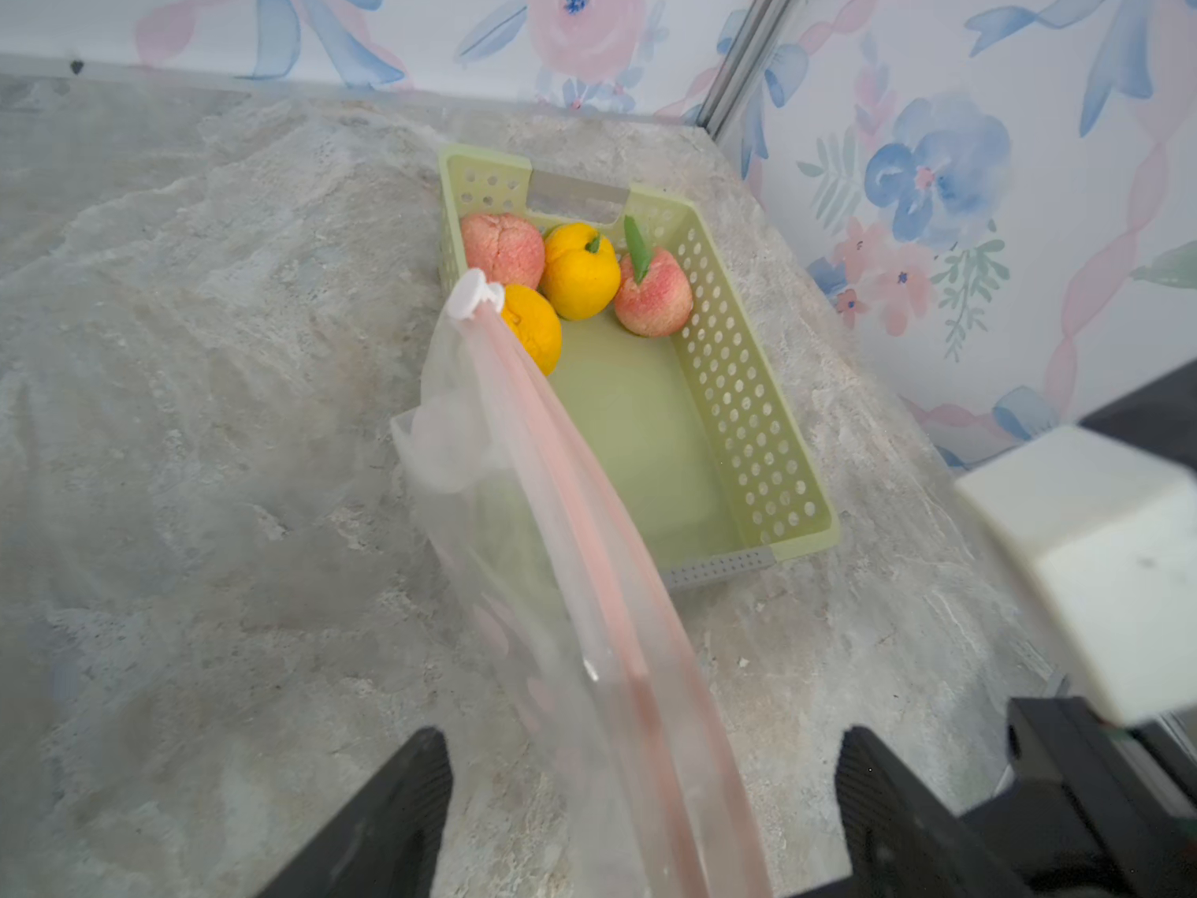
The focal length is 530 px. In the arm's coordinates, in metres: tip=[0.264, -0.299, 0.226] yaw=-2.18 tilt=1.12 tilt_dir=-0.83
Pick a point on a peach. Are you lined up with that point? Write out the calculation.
Peach: pixel (655, 292)
Going straight down, the gripper lands at: (461, 801)
Error right in the image ≈ 0.079 m
Error up in the image ≈ 0.318 m
Image right, in the arm's axes = (cos(yaw), sin(yaw)) = (cos(-2.18), sin(-2.18)) = (-0.572, -0.820)
Image up, in the arm's axes = (-sin(yaw), cos(yaw)) = (0.820, -0.572)
Move = error right × image right + error up × image up = 0.079 × (-0.572, -0.820) + 0.318 × (0.820, -0.572) = (0.216, -0.247) m
New position = tip + move = (0.264, -0.299) + (0.216, -0.247) = (0.480, -0.546) m
Distance to move = √(0.216² + (-0.247)²) = 0.328 m
Lined up (within 0.02 m)? 0.328 ≥ 0.02, so no
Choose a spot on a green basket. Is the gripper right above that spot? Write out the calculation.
Green basket: pixel (753, 426)
Going straight down, the gripper lands at: (461, 801)
Error right in the image ≈ 0.162 m
Error up in the image ≈ 0.225 m
Image right, in the arm's axes = (cos(yaw), sin(yaw)) = (cos(-2.18), sin(-2.18)) = (-0.572, -0.820)
Image up, in the arm's axes = (-sin(yaw), cos(yaw)) = (0.820, -0.572)
Move = error right × image right + error up × image up = 0.162 × (-0.572, -0.820) + 0.225 × (0.820, -0.572) = (0.092, -0.262) m
New position = tip + move = (0.264, -0.299) + (0.092, -0.262) = (0.356, -0.561) m
Distance to move = √(0.092² + (-0.262)²) = 0.278 m
Lined up (within 0.02 m)? 0.278 ≥ 0.02, so no
